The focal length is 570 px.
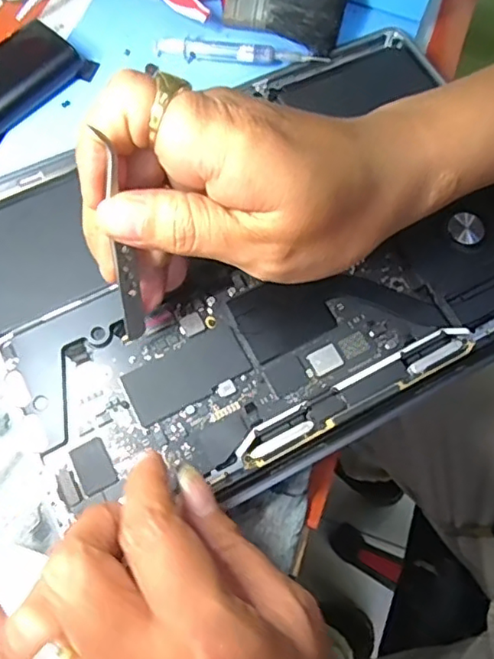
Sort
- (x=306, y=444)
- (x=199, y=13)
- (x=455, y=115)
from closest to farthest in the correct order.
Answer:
(x=455, y=115), (x=306, y=444), (x=199, y=13)

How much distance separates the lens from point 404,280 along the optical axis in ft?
0.982

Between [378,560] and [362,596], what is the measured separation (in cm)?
9.9

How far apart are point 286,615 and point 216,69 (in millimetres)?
301

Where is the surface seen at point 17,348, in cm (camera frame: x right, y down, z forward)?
(-11.1, 0.9, 27.9)

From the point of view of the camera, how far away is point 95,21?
36.4 cm

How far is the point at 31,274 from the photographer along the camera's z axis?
29.0 centimetres

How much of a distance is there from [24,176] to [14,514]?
17.7 centimetres

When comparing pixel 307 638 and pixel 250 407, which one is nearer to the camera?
pixel 307 638

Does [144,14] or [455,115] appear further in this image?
[144,14]

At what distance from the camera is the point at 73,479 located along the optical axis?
260mm

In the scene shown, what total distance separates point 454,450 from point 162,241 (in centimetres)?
43.3

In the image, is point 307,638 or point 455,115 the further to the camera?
point 455,115

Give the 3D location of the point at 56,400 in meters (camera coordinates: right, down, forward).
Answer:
(-0.089, 0.033, 0.271)

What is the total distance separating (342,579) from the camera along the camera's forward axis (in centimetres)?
101.9

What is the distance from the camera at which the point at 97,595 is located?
18.1 centimetres

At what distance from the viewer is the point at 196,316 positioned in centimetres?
28.7

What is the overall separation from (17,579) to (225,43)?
1.050 ft

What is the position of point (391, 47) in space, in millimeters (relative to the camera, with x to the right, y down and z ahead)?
(93, -181, 356)

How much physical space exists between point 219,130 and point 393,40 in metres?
0.234

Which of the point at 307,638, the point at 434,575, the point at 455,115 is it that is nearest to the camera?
the point at 307,638

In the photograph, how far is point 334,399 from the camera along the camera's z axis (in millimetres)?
276

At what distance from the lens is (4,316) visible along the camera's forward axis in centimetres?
28.3
